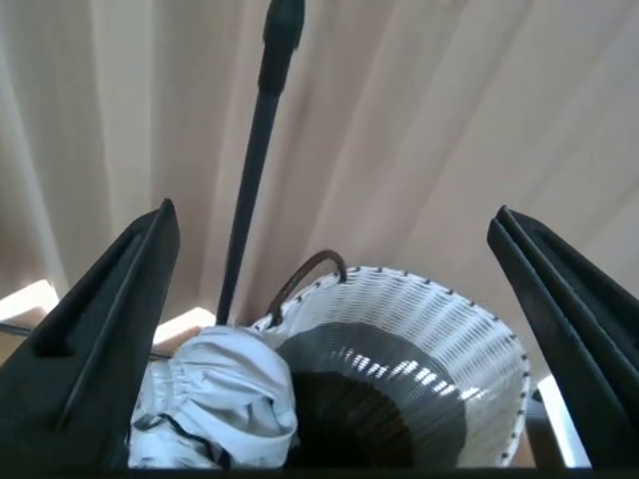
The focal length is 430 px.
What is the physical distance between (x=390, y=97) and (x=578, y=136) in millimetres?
326

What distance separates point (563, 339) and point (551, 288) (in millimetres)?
19

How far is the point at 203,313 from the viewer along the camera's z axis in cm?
101.4

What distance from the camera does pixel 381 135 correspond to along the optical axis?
714 mm

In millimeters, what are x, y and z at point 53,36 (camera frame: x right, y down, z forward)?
(-363, -278, 575)

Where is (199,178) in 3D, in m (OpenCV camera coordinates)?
(-0.215, -0.108, 0.766)

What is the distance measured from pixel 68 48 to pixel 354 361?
71.9 cm

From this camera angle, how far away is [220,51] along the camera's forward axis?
23.61 inches

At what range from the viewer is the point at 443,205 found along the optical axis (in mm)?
835

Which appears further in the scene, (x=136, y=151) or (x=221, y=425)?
(x=136, y=151)

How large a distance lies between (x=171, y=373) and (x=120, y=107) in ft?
1.402

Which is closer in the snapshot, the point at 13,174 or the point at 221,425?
the point at 221,425

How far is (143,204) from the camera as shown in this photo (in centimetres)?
79.3

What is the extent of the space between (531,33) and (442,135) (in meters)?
0.186

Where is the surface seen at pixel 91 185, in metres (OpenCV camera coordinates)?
(-0.408, -0.096, 0.757)

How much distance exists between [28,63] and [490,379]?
86.2 centimetres

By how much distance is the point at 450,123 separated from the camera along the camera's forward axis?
0.705 meters

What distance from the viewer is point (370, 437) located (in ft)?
2.945

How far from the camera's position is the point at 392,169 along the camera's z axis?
30.26 inches

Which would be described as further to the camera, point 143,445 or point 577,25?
point 577,25

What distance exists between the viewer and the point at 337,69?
62.6 cm
